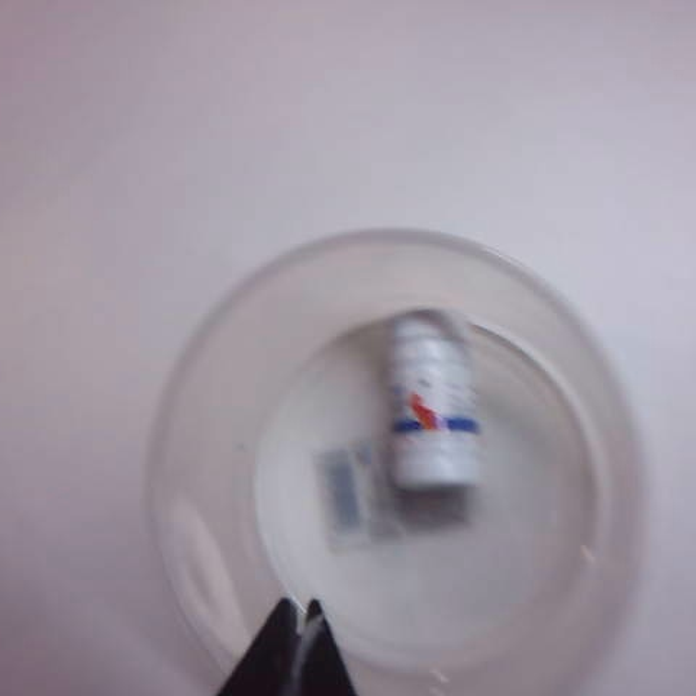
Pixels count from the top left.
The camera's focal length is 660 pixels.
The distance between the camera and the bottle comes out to 233mm.
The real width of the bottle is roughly 30mm.
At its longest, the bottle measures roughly 64mm.
